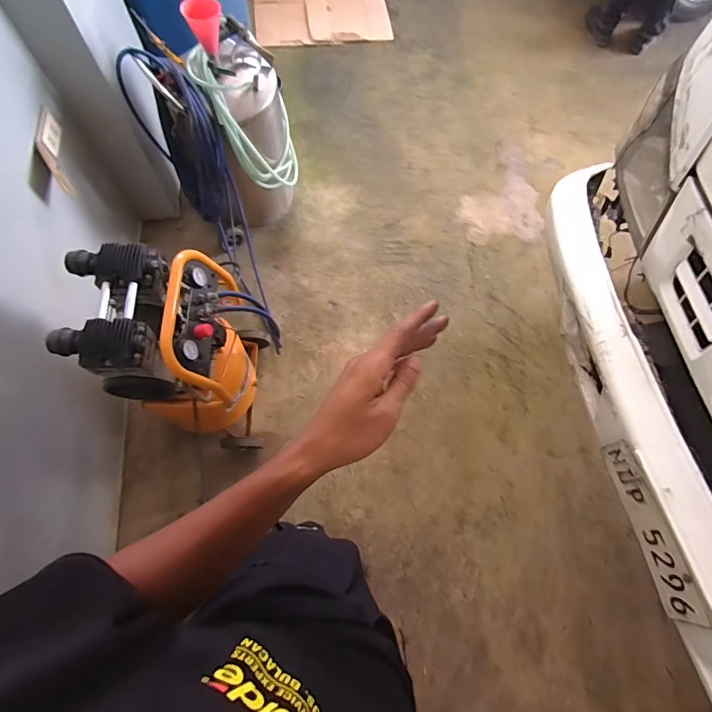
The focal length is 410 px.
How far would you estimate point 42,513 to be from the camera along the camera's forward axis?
92.9 cm

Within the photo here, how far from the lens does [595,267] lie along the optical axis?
106.3cm

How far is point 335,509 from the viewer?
4.742 feet

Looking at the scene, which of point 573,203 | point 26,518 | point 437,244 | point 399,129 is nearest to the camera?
point 26,518

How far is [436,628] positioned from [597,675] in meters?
0.52

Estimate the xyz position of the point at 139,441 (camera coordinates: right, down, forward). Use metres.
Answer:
(-0.745, 0.295, 1.425)

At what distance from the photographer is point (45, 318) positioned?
115.8 cm

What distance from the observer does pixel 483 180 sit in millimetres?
1971

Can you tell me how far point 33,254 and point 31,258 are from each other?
0.02m

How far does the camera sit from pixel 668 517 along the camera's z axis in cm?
88.0

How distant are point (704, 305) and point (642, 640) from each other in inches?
48.69

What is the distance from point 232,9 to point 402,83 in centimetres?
96.3

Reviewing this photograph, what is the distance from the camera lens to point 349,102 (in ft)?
7.05

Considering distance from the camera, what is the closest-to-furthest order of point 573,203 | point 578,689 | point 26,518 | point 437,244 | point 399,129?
point 26,518 < point 573,203 < point 578,689 < point 437,244 < point 399,129

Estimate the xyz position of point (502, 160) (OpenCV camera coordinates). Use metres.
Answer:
(0.703, -0.940, 1.993)

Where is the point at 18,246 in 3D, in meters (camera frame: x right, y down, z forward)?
(-0.876, -0.283, 1.077)

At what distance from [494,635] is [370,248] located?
1537mm

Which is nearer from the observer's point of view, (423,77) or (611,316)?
(611,316)

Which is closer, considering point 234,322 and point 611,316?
point 611,316

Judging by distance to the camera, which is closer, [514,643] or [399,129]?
[514,643]

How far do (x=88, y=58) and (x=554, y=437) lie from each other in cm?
203.5

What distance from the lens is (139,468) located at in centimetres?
134.6

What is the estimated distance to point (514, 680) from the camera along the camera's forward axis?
4.076 ft
